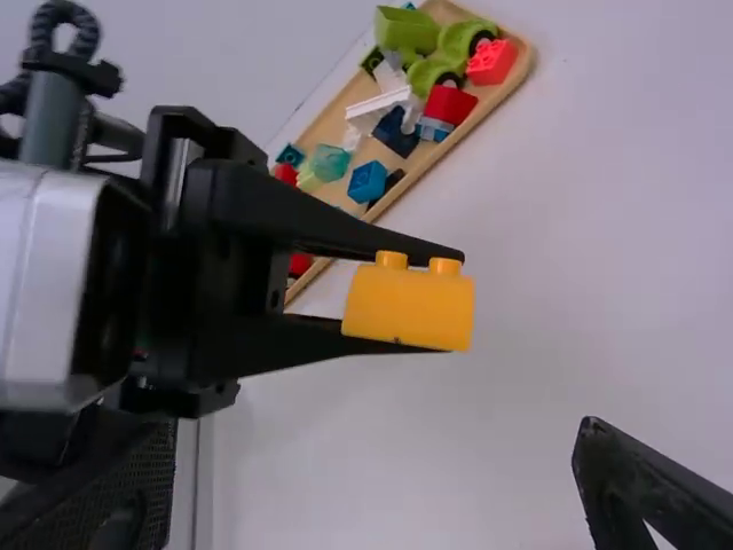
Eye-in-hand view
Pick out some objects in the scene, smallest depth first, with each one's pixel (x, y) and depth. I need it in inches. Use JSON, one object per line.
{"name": "red toy brick", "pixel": [452, 105], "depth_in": 15.8}
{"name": "blue toy brick", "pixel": [436, 124], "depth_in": 15.9}
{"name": "blue toy brick", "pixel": [368, 181], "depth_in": 16.7}
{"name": "blue toy brick", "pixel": [388, 131], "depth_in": 16.9}
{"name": "green toy vehicle", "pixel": [432, 54], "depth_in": 19.8}
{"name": "teal toy brick", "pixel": [329, 163], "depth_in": 20.4}
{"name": "white toy brick", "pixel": [388, 79], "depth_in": 20.6}
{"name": "white toy brick", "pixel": [352, 138], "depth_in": 21.3}
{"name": "wooden tray", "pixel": [329, 126], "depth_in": 24.4}

